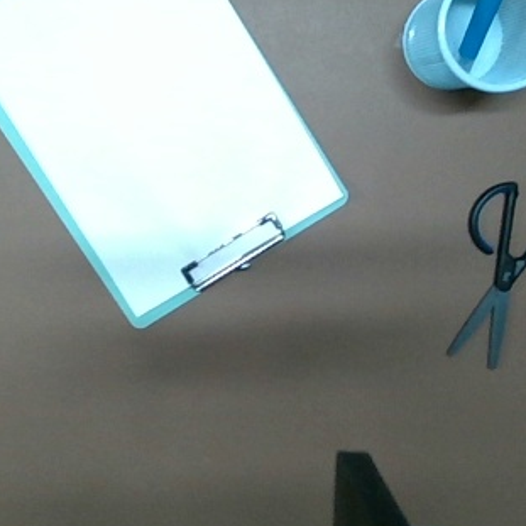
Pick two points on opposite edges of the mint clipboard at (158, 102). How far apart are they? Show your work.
Actual size ≈ 22.1 cm
Endpoints: (37, 184), (252, 40)
Apparent size = √((252 − 37)² + (184 − 40)²) = 259 px
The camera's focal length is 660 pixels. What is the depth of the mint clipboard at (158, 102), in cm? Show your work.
Distance = focal length × actual size ÷ apparent size = 660 × 22.1 ÷ 259 = 56.3 cm
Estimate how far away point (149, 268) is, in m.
0.577
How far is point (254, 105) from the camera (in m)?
0.552
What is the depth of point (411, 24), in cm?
51.8
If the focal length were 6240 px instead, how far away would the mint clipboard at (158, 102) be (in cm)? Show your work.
Distance = focal length × actual size ÷ apparent size = 6240 × 22.1 ÷ 259 = 532.4 cm
